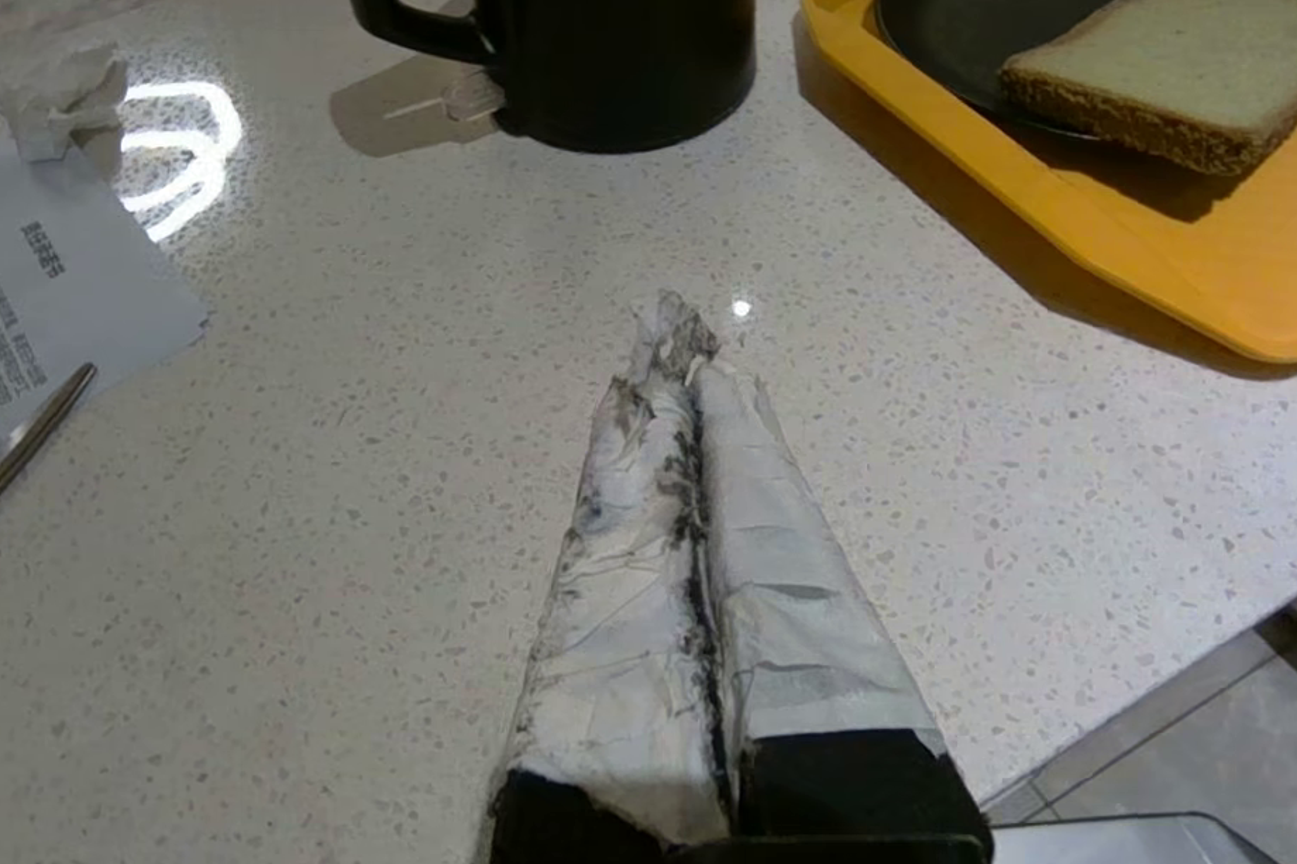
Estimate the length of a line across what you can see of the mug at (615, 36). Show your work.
True span: about 17.5 cm
Endpoints: (379, 36), (753, 36)
Span in pixels = 753 - 379 = 374 px
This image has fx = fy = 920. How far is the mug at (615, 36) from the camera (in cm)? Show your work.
Depth = focal length * true span / span in pixels = 920 * 17.5 / 374 = 43.0 cm
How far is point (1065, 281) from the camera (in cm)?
37.4
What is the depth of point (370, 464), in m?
0.360
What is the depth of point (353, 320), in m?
0.408
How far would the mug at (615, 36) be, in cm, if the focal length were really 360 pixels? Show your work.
Depth = focal length * true span / span in pixels = 360 * 17.5 / 374 = 16.8 cm
